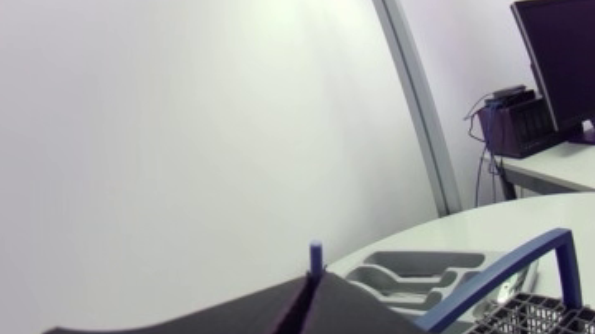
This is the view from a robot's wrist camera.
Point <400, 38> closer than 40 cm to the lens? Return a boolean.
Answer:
false
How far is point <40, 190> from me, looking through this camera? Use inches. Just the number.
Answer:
22.5
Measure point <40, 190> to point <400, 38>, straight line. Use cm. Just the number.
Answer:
91.5
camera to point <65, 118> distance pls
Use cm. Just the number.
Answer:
62.3
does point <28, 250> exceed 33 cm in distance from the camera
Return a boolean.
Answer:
true
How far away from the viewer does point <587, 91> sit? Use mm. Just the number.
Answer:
998
